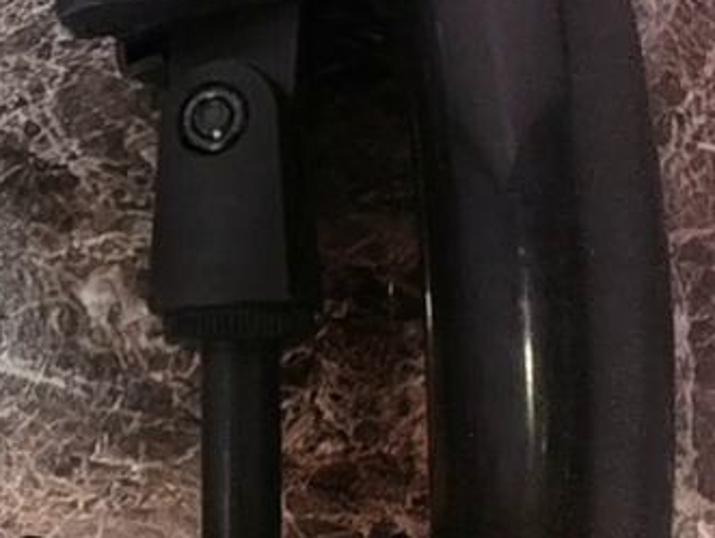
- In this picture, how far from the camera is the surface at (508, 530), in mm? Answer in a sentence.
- From the lens, the surface at (508, 530) is about 83 millimetres away.
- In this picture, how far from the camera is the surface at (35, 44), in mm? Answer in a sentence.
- From the lens, the surface at (35, 44) is about 133 millimetres away.
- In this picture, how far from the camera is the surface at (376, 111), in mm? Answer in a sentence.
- From the lens, the surface at (376, 111) is about 134 millimetres away.
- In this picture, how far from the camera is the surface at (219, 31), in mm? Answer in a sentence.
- From the lens, the surface at (219, 31) is about 101 millimetres away.
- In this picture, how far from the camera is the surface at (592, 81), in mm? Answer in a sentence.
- From the lens, the surface at (592, 81) is about 85 millimetres away.
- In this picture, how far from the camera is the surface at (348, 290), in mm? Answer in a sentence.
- From the lens, the surface at (348, 290) is about 133 millimetres away.
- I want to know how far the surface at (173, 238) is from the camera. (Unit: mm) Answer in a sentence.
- In camera coordinates, the surface at (173, 238) has a depth of 97 millimetres.
